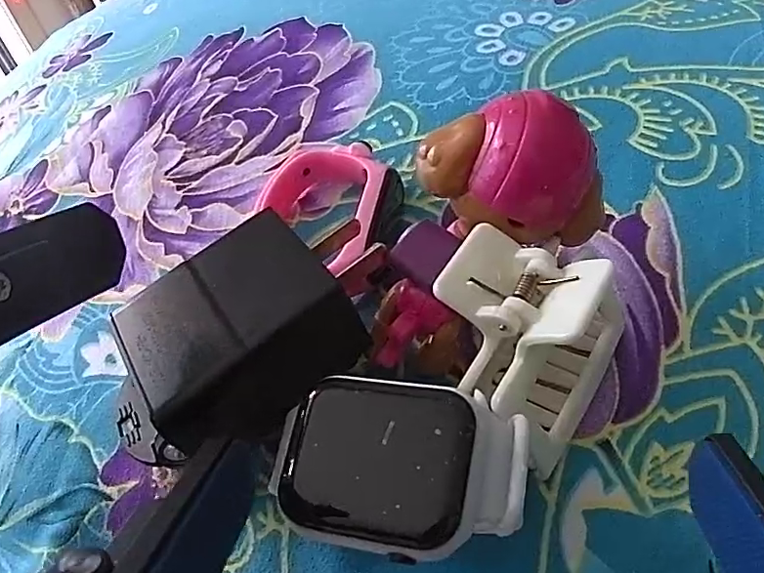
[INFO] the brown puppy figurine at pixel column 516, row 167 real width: 1.4 inches
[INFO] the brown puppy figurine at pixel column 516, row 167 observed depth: 5.1 inches
